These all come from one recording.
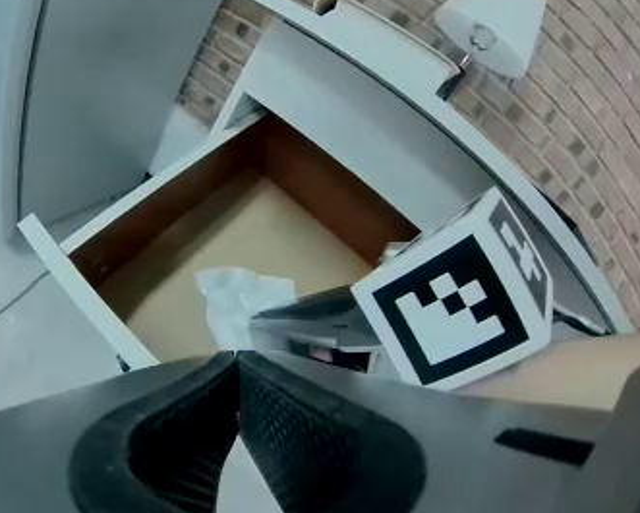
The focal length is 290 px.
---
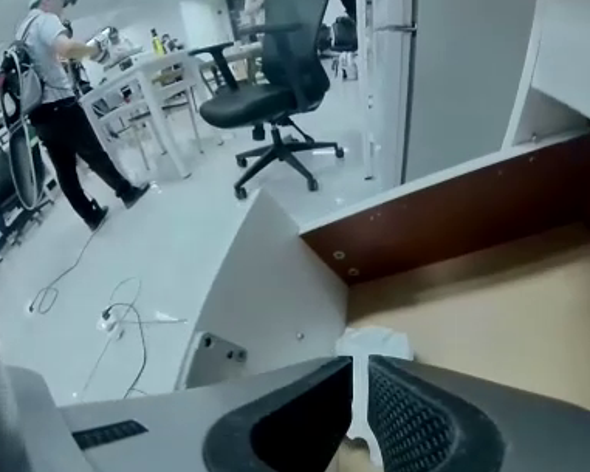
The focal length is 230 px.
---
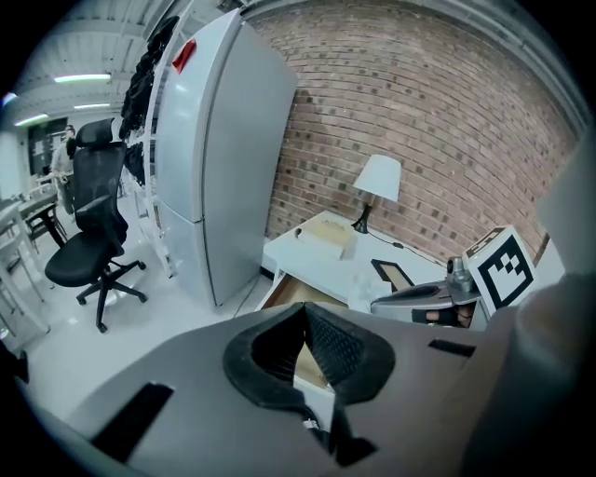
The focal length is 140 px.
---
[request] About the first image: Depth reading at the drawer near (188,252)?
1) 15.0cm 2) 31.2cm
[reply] 2
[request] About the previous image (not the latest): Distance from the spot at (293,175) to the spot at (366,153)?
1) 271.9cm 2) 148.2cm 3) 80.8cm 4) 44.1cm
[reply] 4
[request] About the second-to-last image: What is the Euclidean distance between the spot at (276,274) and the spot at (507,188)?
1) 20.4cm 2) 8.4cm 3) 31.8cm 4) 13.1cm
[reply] 1
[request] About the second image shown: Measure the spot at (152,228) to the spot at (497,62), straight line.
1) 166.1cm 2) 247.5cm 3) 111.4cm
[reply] 1
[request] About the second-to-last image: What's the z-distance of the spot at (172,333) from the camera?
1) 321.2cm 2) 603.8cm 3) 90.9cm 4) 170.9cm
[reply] 3
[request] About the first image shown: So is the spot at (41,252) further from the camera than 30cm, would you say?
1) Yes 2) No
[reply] 2
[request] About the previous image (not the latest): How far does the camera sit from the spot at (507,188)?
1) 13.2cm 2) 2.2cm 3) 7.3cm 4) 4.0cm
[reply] 1
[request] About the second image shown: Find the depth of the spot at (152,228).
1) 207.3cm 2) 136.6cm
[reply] 2
